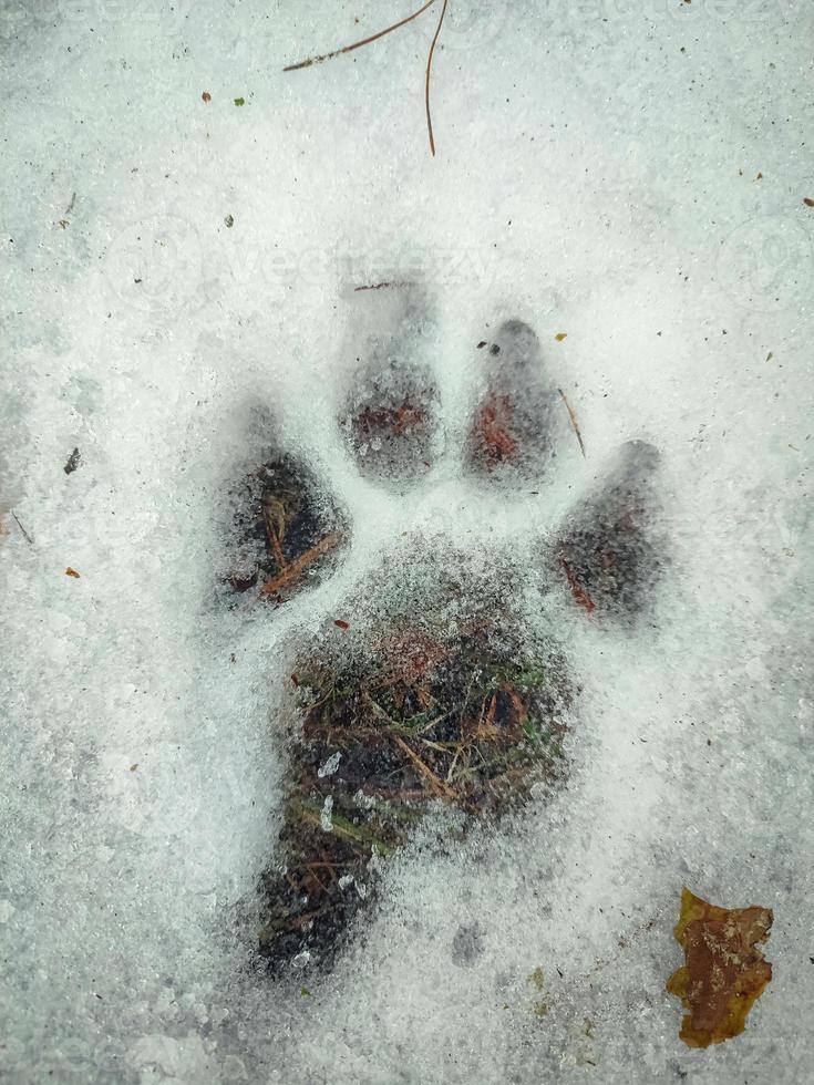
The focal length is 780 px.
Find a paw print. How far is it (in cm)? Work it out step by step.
Location: (426, 627)
Edges: (327, 964), (521, 322)
Apparent size = sqrt((521 - 327)**2 + (964 - 322)**2) = 671 px
True size ~ 12.5 cm
Depth = focal length * true size / apparent size = 780 * 12.5 / 671 = 14.5 cm
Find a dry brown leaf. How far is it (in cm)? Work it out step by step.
Location: (719, 968)
Edges: (708, 1046), (725, 908)
Apparent size = sqrt((725 - 708)**2 + (1046 - 908)**2) = 139 px
True size ~ 2.5 cm
Depth = focal length * true size / apparent size = 780 * 2.5 / 139 = 14.0 cm
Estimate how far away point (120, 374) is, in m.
0.144
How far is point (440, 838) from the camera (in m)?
0.143
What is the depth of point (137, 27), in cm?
14.2
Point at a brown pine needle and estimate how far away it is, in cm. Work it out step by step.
Location: (299, 565)
Edges: (261, 595), (338, 534)
Apparent size = sqrt((338 - 261)**2 + (595 - 534)**2) = 98 px
True size ~ 1.8 cm
Depth = focal length * true size / apparent size = 780 * 1.8 / 98 = 14.3 cm
